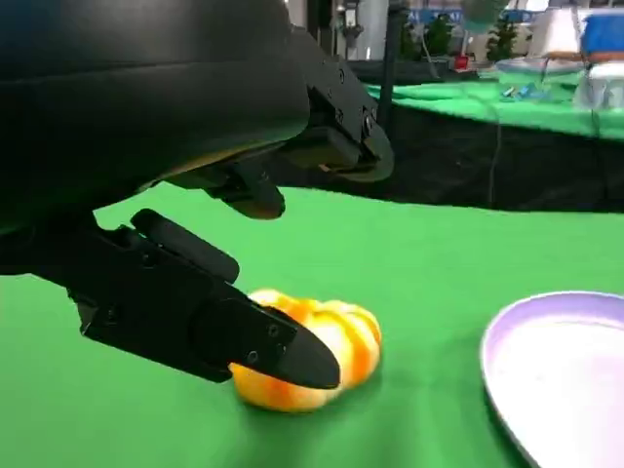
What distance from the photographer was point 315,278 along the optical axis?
1.209 feet

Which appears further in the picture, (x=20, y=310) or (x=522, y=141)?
(x=522, y=141)

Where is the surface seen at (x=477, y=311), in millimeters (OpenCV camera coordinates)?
(135, 64, 323)

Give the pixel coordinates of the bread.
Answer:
(327, 340)

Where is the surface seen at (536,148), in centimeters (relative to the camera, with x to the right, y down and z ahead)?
(43.5, -17.3, 75.5)

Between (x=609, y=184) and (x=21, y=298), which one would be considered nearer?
(x=21, y=298)

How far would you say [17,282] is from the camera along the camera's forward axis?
14.22 inches

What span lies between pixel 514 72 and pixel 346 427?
1.345 m

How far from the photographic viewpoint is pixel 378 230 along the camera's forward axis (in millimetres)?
463

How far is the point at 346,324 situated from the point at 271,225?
263 mm

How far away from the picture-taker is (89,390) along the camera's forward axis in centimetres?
24.5

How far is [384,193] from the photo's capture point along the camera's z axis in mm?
861

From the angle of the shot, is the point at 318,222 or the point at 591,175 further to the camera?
the point at 591,175

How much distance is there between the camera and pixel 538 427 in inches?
8.57

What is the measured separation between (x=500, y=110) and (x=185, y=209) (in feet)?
2.017

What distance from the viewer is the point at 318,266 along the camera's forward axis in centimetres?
38.8

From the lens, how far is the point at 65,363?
0.874 feet

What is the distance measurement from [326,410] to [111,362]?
0.155 meters
